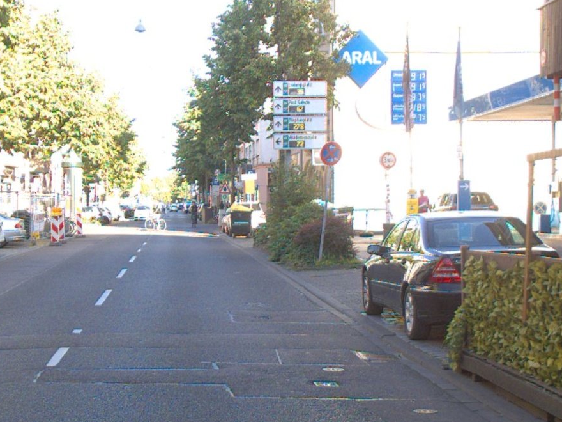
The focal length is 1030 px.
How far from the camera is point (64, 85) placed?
51349 millimetres

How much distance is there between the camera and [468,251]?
32.7ft

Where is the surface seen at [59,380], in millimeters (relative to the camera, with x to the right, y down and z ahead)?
(-1963, 1431, 9052)

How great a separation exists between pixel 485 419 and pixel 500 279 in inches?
61.6

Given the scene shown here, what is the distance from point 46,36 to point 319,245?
3016 cm

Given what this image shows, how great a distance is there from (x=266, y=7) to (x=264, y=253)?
9591 millimetres

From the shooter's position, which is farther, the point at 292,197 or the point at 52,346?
the point at 292,197

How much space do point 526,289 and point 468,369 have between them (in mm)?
1679

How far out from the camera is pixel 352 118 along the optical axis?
47.8 metres

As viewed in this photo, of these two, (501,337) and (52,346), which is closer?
(501,337)

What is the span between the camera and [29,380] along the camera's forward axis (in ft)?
29.6

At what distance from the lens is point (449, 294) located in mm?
11376

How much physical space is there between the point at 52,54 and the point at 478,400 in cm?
4488

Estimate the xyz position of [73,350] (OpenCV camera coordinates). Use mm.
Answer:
(-2218, 1418, 10905)

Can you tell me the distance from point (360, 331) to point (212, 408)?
5.33m

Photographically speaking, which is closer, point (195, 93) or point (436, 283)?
point (436, 283)

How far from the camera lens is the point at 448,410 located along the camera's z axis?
8158 mm

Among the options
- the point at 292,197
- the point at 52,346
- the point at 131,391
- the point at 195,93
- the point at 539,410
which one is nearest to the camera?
the point at 539,410

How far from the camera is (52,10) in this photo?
52.2 metres

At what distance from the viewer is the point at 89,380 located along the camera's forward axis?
358 inches

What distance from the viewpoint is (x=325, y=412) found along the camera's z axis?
783 cm

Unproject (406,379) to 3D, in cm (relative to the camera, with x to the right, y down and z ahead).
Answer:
(113, 145, 946)

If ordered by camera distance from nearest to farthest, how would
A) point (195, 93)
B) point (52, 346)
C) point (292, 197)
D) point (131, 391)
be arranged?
point (131, 391), point (52, 346), point (292, 197), point (195, 93)
